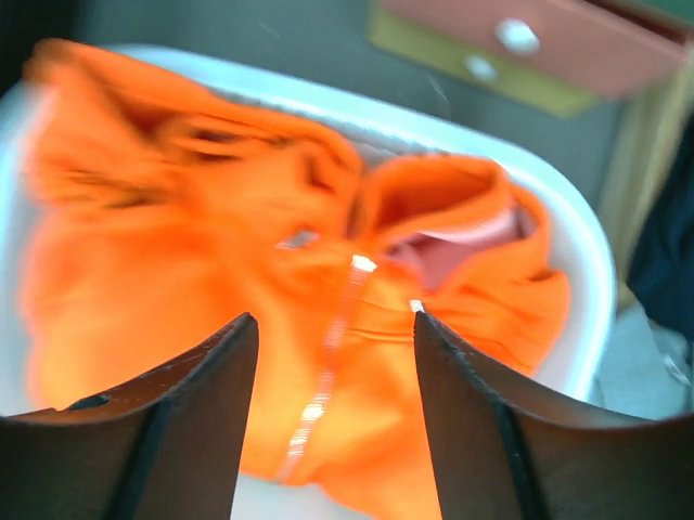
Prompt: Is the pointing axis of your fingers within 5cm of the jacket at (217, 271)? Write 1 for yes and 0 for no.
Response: 0

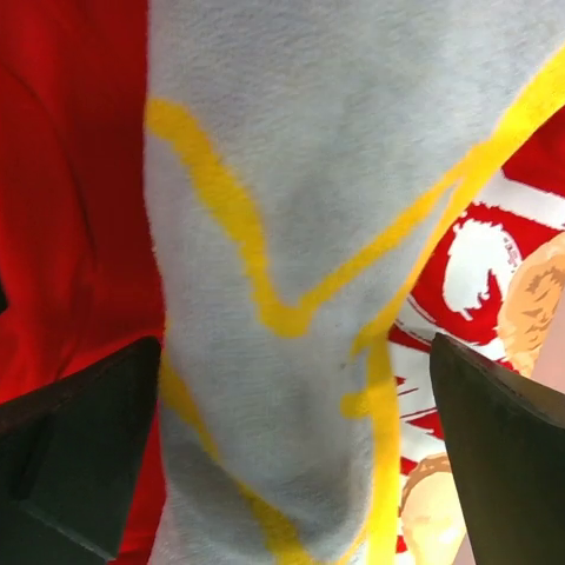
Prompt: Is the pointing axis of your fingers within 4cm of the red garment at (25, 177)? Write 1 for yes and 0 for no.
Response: 0

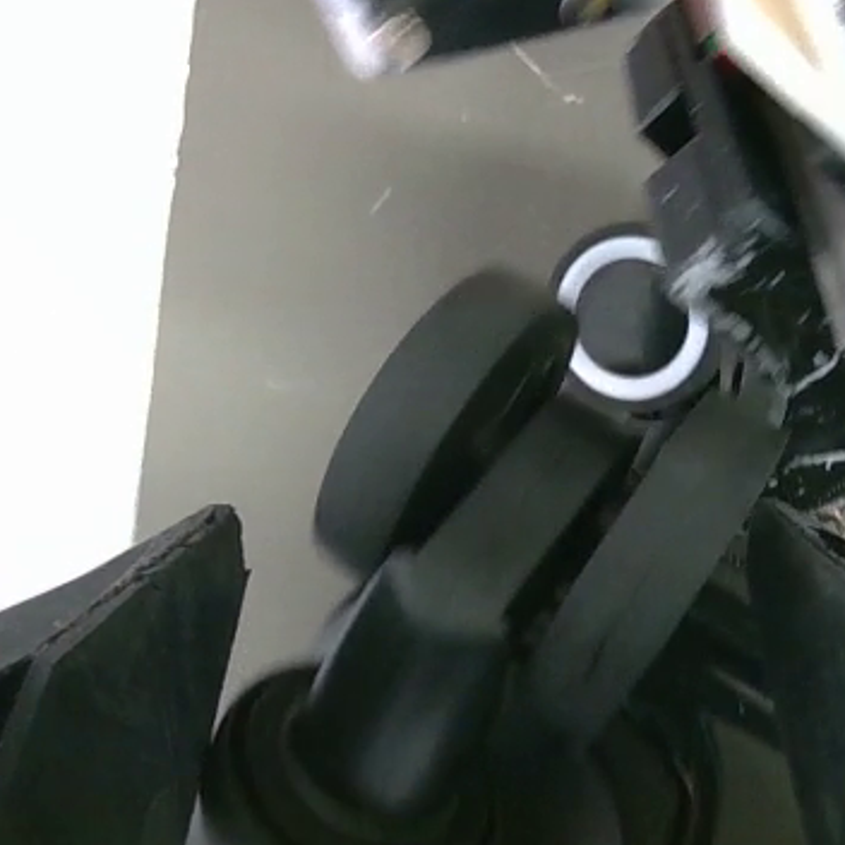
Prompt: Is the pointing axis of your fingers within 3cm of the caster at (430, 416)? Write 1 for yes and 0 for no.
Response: 1

